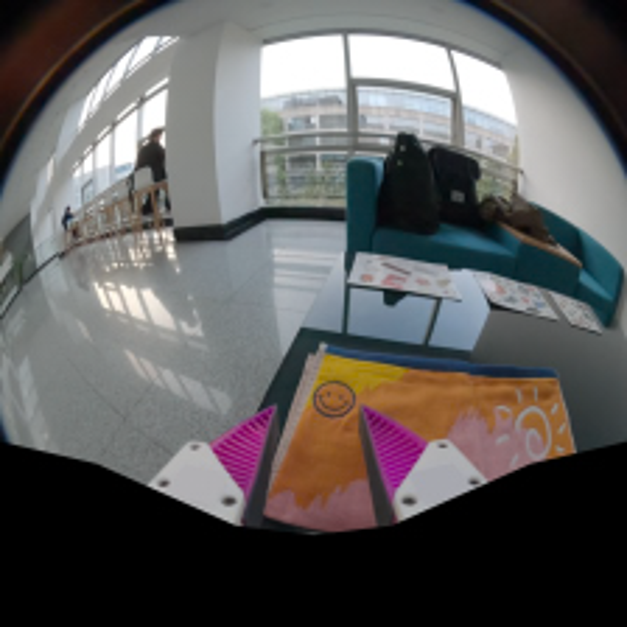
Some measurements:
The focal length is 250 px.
Prompt: depth check: the towel at (421, 421) vs pixel (300, 519), which is farther
Response: The towel at (421, 421).

Prompt: Which is nearer to us in this shot, the person at (152, 174) or pixel (393, 205)?
Response: Pixel (393, 205).

Prompt: Camera distance of the black bag at (429, 180)?
Response: 69.2 centimetres.

Prompt: whether the teal sofa at (370, 219) is farther from the viewer than the low white table at (421, 309)
Response: Yes.

Prompt: whether pixel (309, 387) is farther from the viewer than pixel (499, 230)
Response: No.

Prompt: For this image, is pixel (348, 306) less than 70 centimetres away from the camera?
Response: Yes.

Prompt: From the camera's viewpoint, is pixel (334, 202) closer in than pixel (412, 286)?
Response: No.

Prompt: Please estimate how far the towel at (421, 421) lies from the low white table at (421, 309).
Response: 20.6 centimetres.

